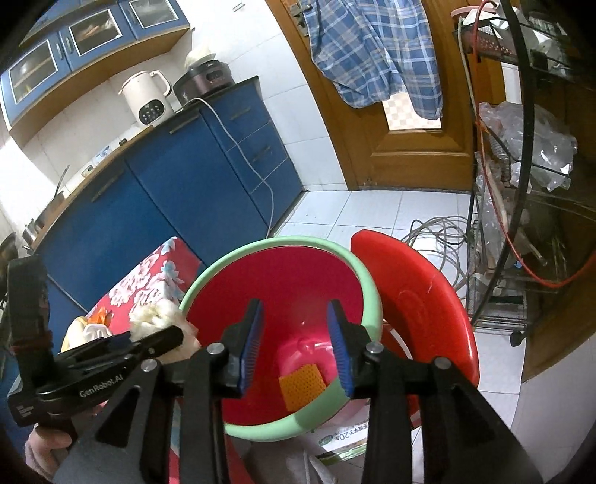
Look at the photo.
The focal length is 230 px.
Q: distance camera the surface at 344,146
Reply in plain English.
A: The surface at 344,146 is at a depth of 105.5 cm.
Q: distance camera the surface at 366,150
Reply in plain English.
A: The surface at 366,150 is at a depth of 101.5 cm.
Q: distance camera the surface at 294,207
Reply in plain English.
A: The surface at 294,207 is at a depth of 135.7 cm.
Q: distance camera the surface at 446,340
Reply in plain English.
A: The surface at 446,340 is at a depth of 19.4 cm.
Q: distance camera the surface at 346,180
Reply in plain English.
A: The surface at 346,180 is at a depth of 121.7 cm.
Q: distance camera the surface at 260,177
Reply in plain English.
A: The surface at 260,177 is at a depth of 111.5 cm.
